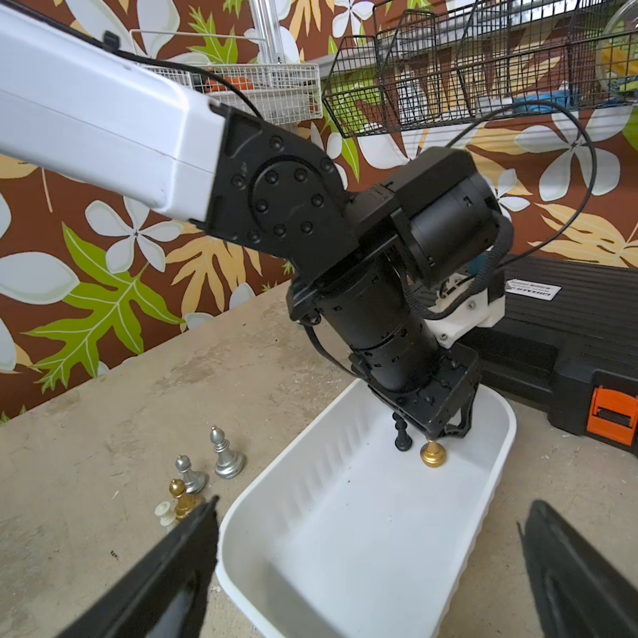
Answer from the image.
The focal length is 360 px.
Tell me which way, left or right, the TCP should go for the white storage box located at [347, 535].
left
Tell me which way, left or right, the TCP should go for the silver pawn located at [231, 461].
left
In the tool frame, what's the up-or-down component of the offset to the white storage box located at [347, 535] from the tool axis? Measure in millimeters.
203 mm down
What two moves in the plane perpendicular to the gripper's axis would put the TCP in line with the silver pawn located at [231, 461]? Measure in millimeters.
147 mm left, 206 mm down
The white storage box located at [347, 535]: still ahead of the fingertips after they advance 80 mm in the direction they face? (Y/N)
Y
